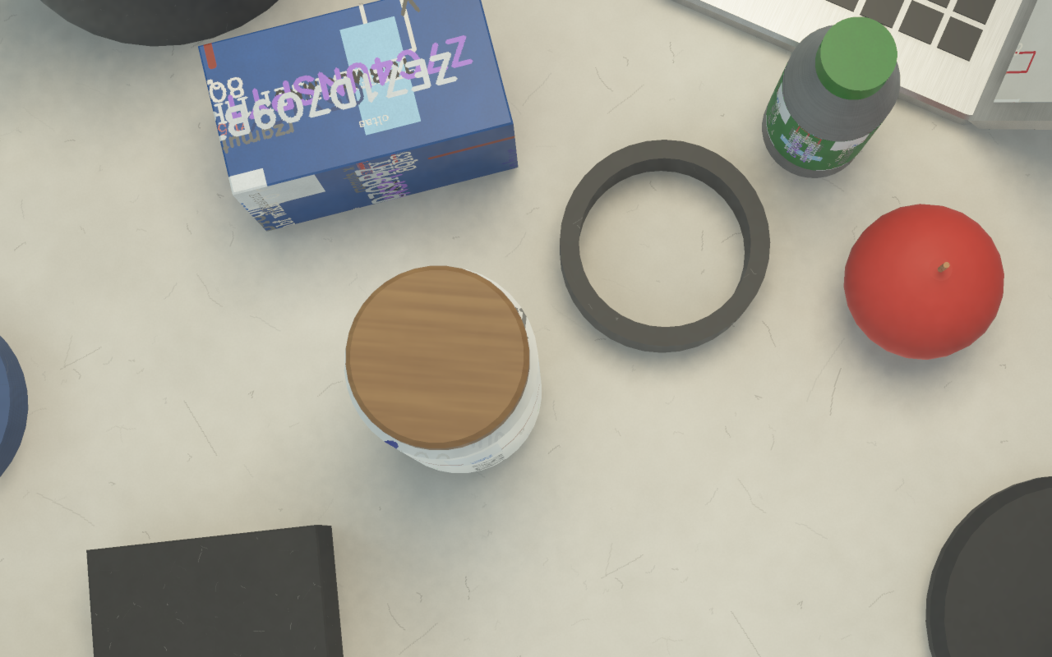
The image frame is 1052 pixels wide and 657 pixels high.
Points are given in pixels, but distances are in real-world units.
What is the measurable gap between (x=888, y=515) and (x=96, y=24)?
420mm

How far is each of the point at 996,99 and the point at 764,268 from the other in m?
0.13

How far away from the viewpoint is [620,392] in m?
0.70

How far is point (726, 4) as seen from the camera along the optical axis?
0.72m

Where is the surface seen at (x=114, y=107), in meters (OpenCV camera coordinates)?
(-0.192, -0.103, 0.728)

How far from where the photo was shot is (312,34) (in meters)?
0.65

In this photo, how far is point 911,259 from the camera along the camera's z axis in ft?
2.13

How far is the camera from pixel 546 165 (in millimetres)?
720

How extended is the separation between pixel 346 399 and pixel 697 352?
16.1 cm

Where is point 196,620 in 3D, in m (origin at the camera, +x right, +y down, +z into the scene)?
(-0.138, 0.122, 0.652)

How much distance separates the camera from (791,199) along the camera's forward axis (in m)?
0.71

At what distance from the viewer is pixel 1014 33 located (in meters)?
0.71

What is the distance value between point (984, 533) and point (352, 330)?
0.972 ft

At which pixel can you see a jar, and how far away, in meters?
(445, 369), 0.564 meters

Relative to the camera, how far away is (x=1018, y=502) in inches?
26.65

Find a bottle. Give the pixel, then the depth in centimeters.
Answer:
(832, 97), 62.4 centimeters

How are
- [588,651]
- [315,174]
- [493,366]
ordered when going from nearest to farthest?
1. [493,366]
2. [315,174]
3. [588,651]

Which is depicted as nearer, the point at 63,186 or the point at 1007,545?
the point at 1007,545

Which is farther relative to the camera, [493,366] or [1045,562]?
[1045,562]
